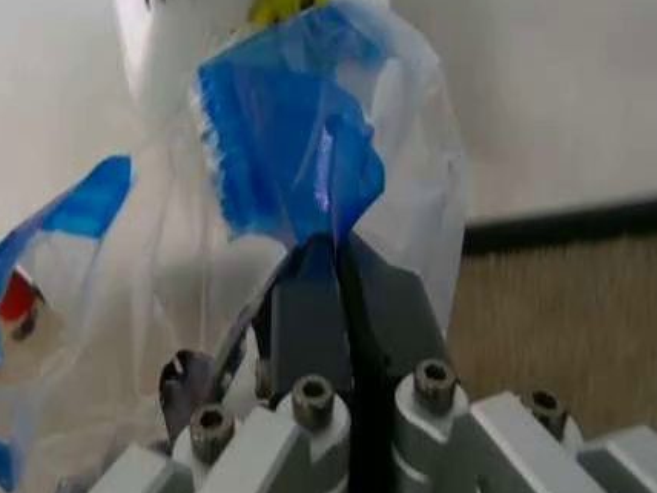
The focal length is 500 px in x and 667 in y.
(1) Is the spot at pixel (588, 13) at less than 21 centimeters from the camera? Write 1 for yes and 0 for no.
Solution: 0
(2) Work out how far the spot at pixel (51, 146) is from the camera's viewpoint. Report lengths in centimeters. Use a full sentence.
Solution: In camera coordinates, the spot at pixel (51, 146) has a depth of 68.2 centimeters.
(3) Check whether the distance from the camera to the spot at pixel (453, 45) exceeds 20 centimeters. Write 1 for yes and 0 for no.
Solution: 1
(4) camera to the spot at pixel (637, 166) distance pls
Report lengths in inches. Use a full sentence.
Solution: From where the picture was taken, the spot at pixel (637, 166) is about 22.1 inches away.
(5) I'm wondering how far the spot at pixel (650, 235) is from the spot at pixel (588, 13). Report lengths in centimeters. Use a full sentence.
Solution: Measured point to point, the spot at pixel (588, 13) and the spot at pixel (650, 235) are 24.6 centimeters apart.
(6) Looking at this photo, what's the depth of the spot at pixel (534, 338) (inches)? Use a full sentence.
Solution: Looking through the camera, the spot at pixel (534, 338) is about 23.5 inches away.
